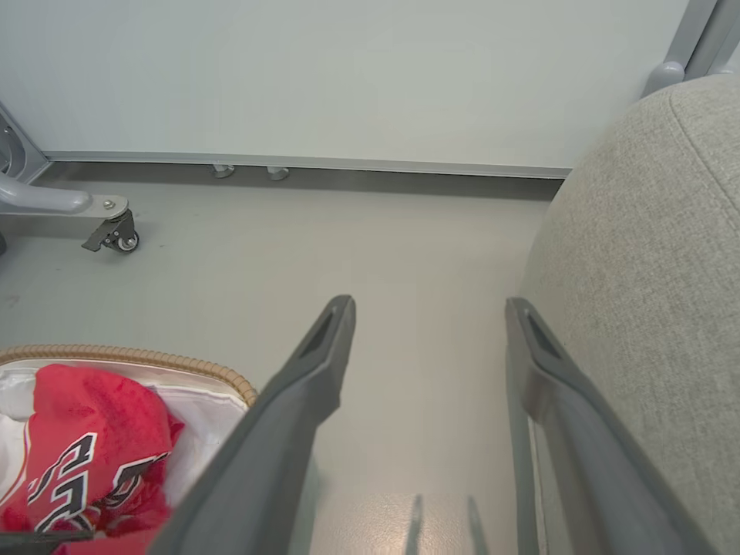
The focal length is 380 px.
### How far away from the viewer does the surface at (521, 50) sit (centimetres)?
42.2

### How far away from the viewer does the surface at (632, 125) sit (centimetres)?
20.8

### How far away from the viewer does the surface at (461, 431) sit (centimetres)?
39.6

### How far away from the viewer does the surface at (360, 394) sit (centimetres)?
43.6

